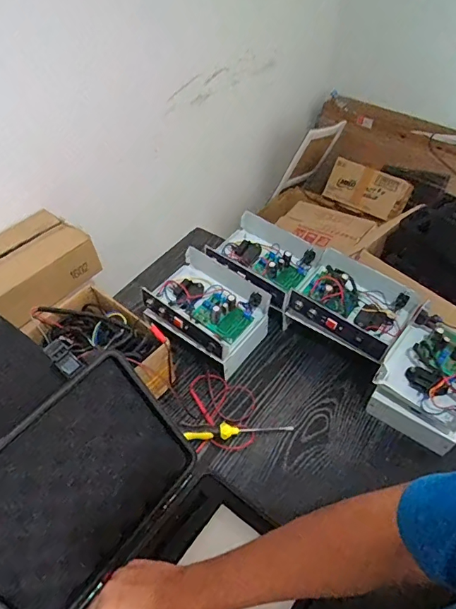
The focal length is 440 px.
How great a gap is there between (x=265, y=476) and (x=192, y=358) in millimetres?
265

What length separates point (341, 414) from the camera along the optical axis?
0.797 m

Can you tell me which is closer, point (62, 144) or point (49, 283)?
point (49, 283)

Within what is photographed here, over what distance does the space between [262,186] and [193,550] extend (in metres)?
1.731

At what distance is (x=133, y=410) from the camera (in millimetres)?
595

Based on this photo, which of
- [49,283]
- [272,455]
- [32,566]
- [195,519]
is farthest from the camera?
[49,283]

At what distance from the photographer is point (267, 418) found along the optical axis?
78.6 centimetres

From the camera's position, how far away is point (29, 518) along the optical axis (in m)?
0.512

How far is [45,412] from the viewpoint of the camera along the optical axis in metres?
0.537

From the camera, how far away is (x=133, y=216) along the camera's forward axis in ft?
7.222

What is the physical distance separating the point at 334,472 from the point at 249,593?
0.326 meters

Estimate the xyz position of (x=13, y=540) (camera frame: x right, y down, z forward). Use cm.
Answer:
(-24.3, 26.7, 49.9)

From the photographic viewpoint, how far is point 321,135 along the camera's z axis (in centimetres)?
184.0

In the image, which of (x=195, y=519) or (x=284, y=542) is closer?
(x=284, y=542)

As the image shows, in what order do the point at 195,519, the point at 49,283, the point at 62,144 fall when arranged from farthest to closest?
the point at 62,144 → the point at 49,283 → the point at 195,519

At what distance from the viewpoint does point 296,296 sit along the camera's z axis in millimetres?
815

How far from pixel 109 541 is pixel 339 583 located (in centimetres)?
29.5

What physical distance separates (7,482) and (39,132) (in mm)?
1892

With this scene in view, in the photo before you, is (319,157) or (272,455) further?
(319,157)

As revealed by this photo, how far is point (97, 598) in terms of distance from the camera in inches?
19.30

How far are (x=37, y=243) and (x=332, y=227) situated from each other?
3.541ft

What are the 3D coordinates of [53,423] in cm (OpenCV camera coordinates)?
(-21.4, 14.6, 54.0)

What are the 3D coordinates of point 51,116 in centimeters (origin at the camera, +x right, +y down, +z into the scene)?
(-79.1, -84.2, 198.0)
